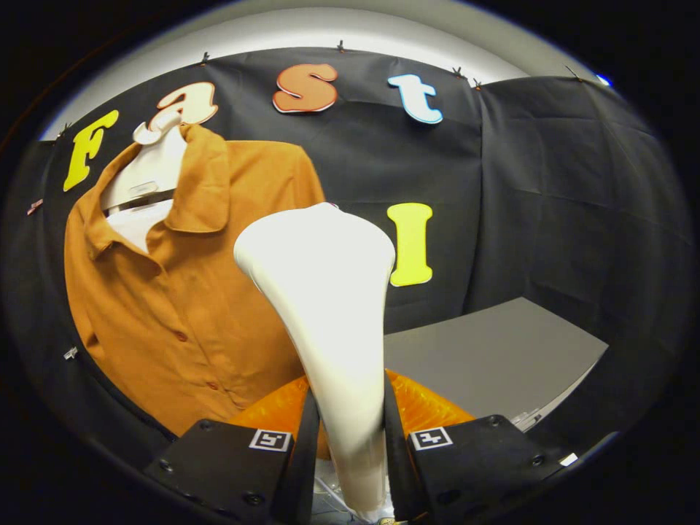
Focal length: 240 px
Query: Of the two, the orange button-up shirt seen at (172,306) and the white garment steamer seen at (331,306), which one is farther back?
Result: orange button-up shirt
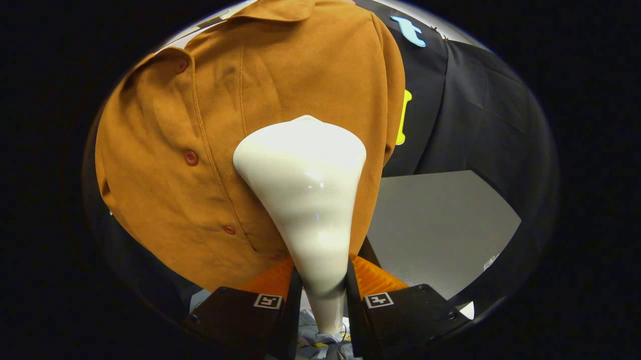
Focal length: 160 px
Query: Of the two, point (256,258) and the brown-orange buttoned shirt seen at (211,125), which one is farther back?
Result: point (256,258)
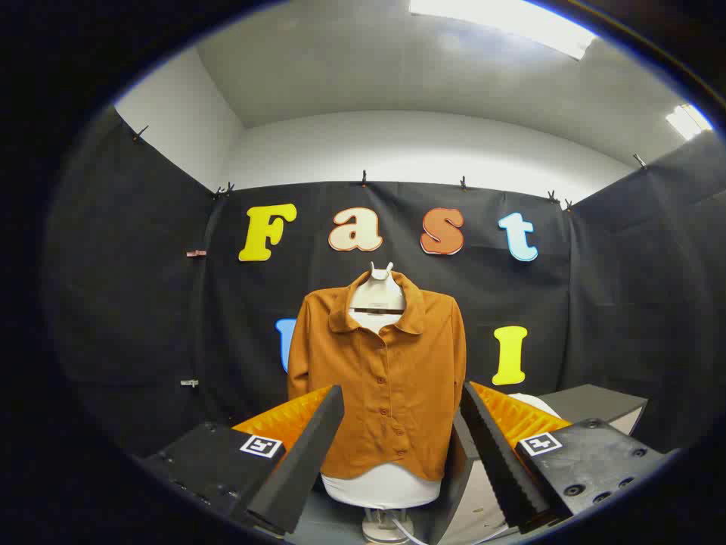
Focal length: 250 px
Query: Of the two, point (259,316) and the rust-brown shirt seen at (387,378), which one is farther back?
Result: point (259,316)
